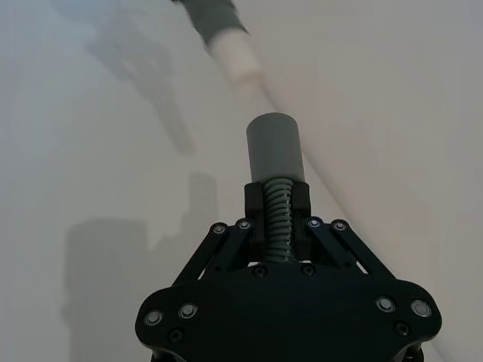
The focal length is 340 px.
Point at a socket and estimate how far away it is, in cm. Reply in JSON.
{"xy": [273, 144], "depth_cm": 16.5}
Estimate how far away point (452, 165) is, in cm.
36.5
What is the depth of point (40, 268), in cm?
22.8
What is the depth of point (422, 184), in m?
0.389
